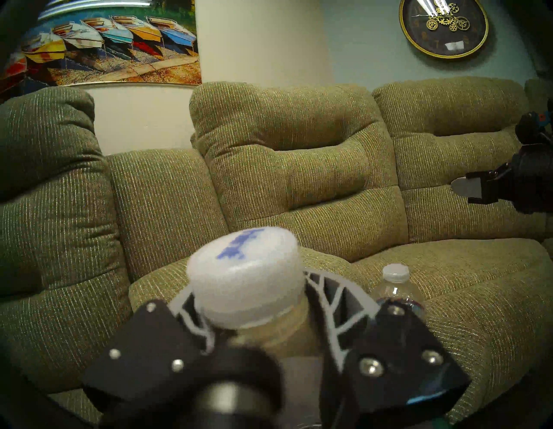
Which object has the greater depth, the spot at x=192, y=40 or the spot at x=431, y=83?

The spot at x=192, y=40.

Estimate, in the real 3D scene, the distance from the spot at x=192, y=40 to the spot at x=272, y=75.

Approximately 48.9 centimeters.

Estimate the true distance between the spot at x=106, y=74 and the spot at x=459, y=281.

Approximately 129.8 centimeters.

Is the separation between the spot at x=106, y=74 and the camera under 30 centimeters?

No.

